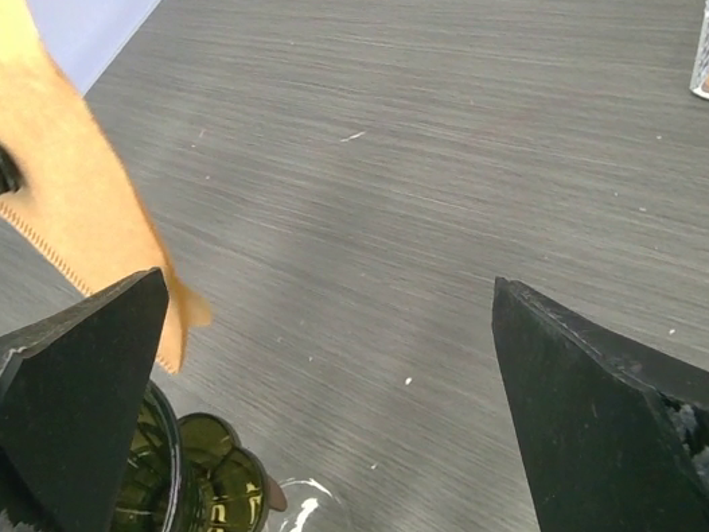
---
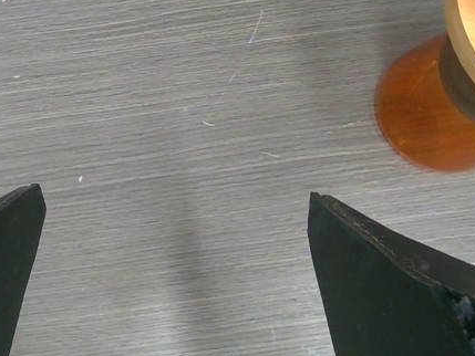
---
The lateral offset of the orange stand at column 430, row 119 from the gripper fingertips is 5.9 inches right.
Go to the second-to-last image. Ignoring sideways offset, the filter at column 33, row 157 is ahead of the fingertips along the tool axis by 1.5 inches.
